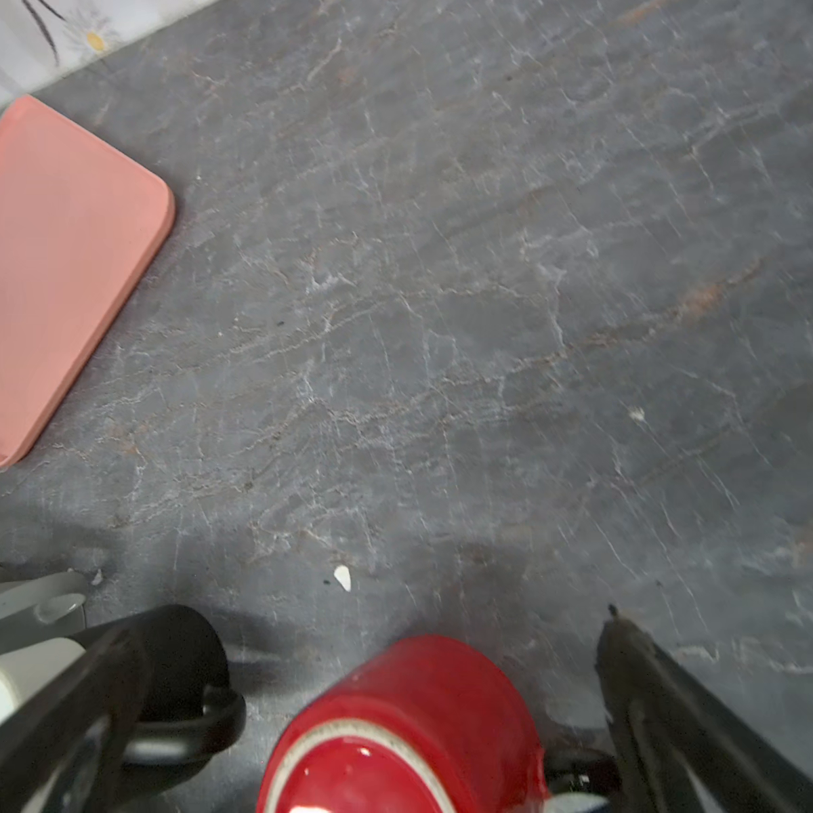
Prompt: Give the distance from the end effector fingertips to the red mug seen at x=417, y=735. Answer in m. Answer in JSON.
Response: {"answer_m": 0.062}

